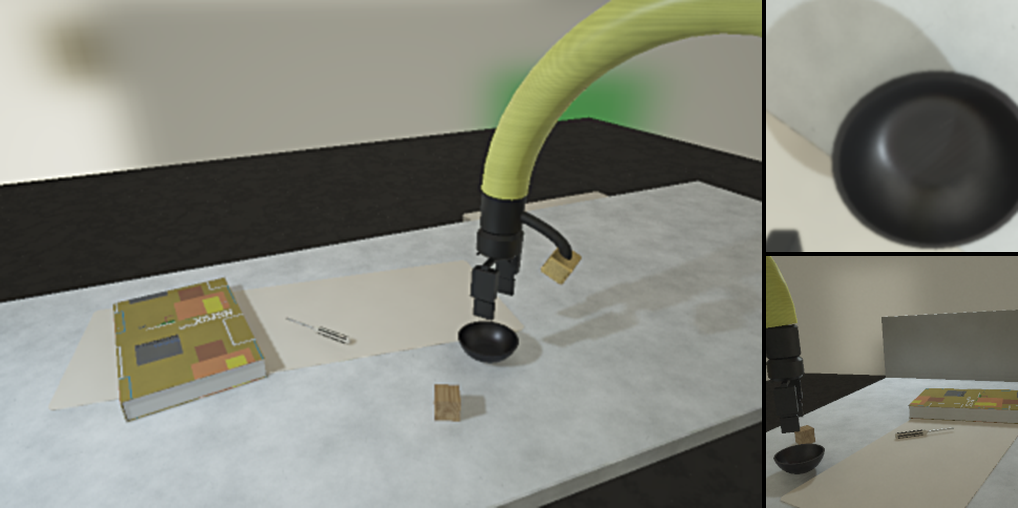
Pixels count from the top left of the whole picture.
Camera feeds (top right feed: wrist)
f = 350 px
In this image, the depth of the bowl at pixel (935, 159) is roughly 16.0 centimeters.
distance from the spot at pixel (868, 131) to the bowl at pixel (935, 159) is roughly 3.4 centimeters
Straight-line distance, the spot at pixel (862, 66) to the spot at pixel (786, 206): 8.4 centimeters.
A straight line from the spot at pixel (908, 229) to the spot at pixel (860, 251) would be 4.9 centimeters long.
